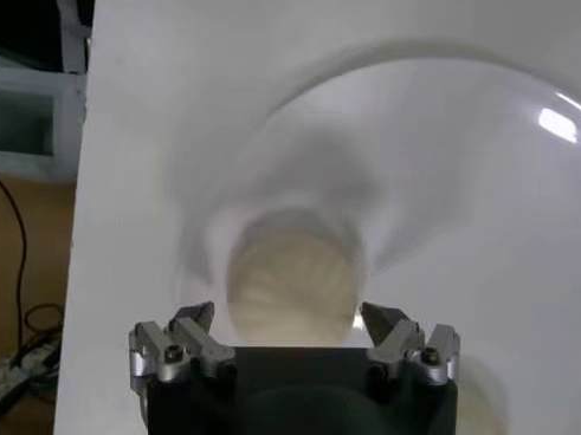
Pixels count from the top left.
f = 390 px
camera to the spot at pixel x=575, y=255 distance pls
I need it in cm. 26.1cm
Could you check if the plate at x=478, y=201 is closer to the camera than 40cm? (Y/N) Y
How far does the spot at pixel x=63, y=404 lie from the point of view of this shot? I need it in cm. 25.8cm
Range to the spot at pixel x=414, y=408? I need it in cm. 13.4cm
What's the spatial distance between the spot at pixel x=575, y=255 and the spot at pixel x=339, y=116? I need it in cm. 18.0cm
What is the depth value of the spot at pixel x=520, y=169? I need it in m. 0.256m
